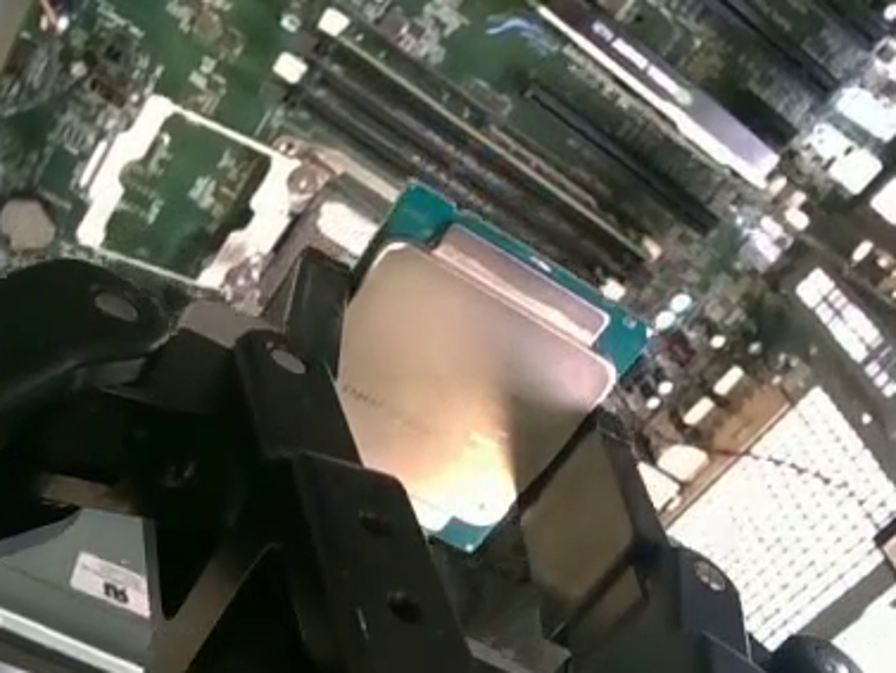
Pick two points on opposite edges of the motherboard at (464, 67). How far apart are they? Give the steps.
Actual size: about 30.7 cm
Edge pixels: (5, 67), (868, 67)
Apparent size = 868 - 5 = 863 px
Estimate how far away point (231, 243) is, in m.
0.353
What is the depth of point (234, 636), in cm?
8.6
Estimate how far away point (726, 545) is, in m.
0.357
